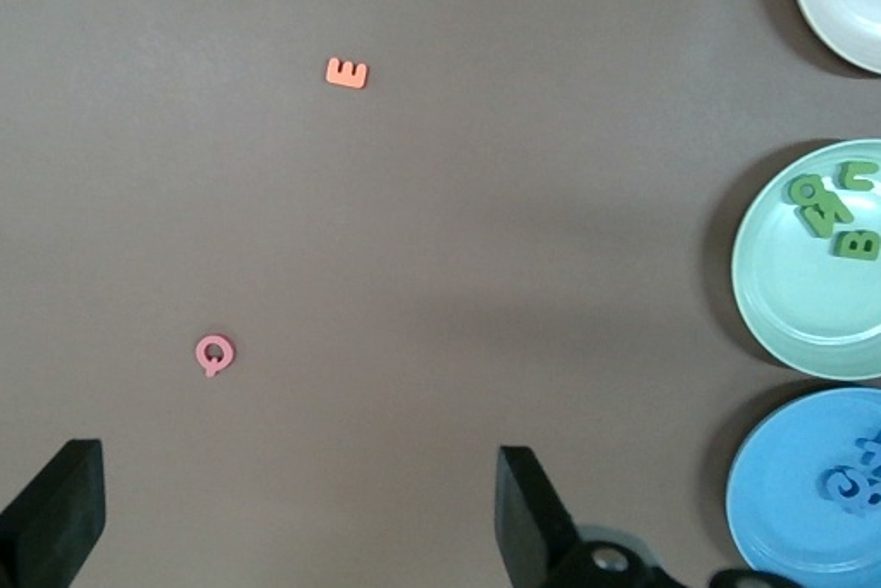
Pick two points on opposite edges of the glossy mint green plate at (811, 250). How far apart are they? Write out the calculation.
Actual size ≈ 18.3 cm
Edge pixels: (811, 154), (811, 373)
Apparent size = 373 - 154 = 219 px
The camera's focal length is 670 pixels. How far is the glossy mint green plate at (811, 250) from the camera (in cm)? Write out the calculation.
Depth = focal length × actual size / apparent size = 670 × 18.3 / 219 = 56.0 cm
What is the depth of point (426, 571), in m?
0.617
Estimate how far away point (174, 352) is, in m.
0.601
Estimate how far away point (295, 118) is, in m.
0.567
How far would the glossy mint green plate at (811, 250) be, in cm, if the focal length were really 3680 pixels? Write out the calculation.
Depth = focal length × actual size / apparent size = 3680 × 18.3 / 219 = 307.5 cm
